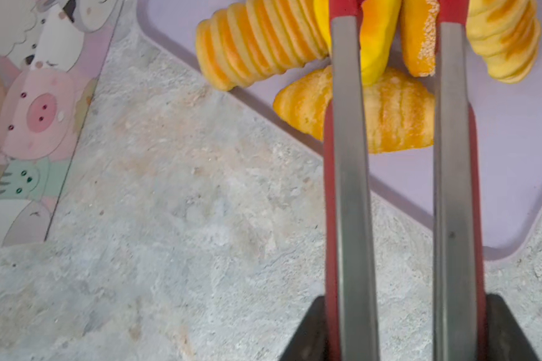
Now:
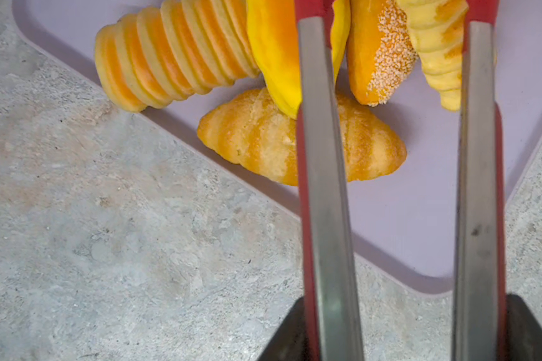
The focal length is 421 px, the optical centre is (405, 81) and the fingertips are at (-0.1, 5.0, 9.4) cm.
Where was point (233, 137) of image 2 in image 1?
[302, 106]
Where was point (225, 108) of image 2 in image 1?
[296, 83]
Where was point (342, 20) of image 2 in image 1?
out of view
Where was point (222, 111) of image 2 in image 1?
[294, 86]
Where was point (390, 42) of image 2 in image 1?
[436, 12]
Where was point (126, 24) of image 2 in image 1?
[220, 15]
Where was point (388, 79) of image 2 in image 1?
[434, 48]
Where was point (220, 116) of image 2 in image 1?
[292, 90]
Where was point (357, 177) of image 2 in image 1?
[412, 143]
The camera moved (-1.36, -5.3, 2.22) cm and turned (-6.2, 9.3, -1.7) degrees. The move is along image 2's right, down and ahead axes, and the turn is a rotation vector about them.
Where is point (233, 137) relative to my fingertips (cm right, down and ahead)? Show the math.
Match in image 1: (302, 106)
Lens distortion: small
Corrected for the turn = (302, 106) rotated by (6.2, -9.3, 1.7) degrees = (226, 56)
Shift in y = 56 - 137 = -81 px
Pixels from centre = 56 - 81 = -25 px
Depth = (focal length · move down - pixels from centre · move ahead) / shift = (421 · (-5.3) - (-25) · 2.22) / (-81) = (-2231.3 - (-55.5)) / (-81) = -2175.8 / (-81) = 26.9 cm
Right of the camera ≈ -11.0 cm
Down from the camera ≈ 3.3 cm
From the fingertips = (right, down, depth) - fingertips = (-11.0, 3.3, 26.9) - (-0.1, 5.0, 9.4) = (-10.9, -1.7, 17.5) cm
Between the fingers? no
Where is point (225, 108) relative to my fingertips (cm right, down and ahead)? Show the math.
Match in image 1: (296, 83)
Lens distortion: small
Corrected for the turn = (296, 83) rotated by (6.2, -9.3, 1.7) degrees = (219, 31)
Shift in y = 31 - 108 = -77 px
Pixels from centre = 31 - 81 = -50 px
Depth = (focal length · move down - pixels from centre · move ahead) / shift = (421 · (-5.3) - (-50) · 2.22) / (-77) = (-2231.3 - (-111)) / (-77) = -2120.3 / (-77) = 27.5 cm
Right of the camera ≈ -11.8 cm
Down from the camera ≈ 1.6 cm
From the fingertips = (right, down, depth) - fingertips = (-11.8, 1.6, 27.5) - (-0.1, 5.0, 9.4) = (-11.7, -3.4, 18.1) cm
Between the fingers? no
